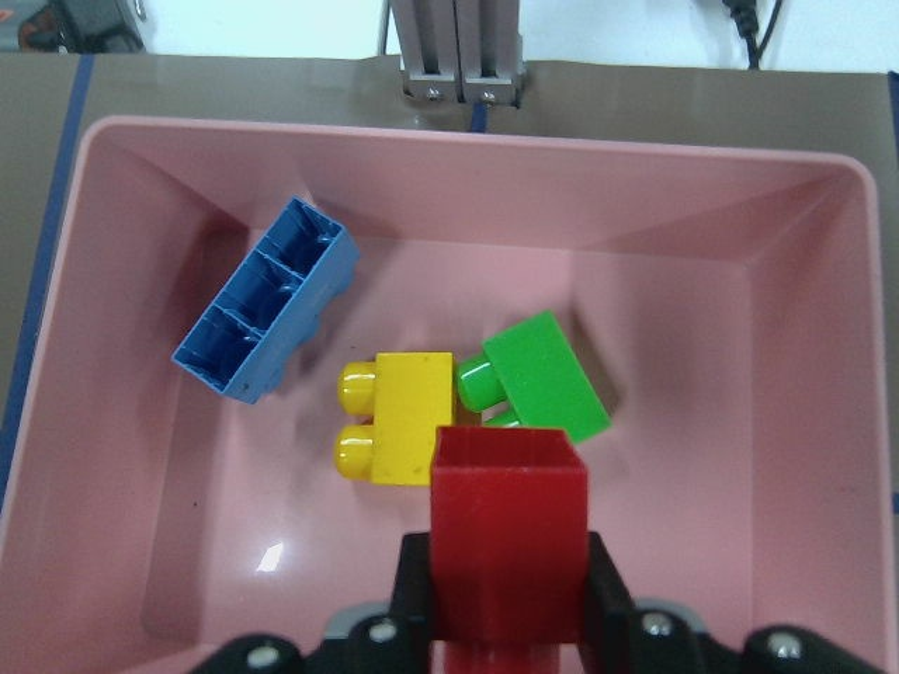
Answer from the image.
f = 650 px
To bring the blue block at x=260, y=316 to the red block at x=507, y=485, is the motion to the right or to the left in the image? right
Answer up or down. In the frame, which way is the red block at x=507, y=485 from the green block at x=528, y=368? down
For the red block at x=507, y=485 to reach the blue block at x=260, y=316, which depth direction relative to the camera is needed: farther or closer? farther
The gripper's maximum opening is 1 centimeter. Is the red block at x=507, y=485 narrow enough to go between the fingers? No.
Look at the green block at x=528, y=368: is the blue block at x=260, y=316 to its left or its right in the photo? left
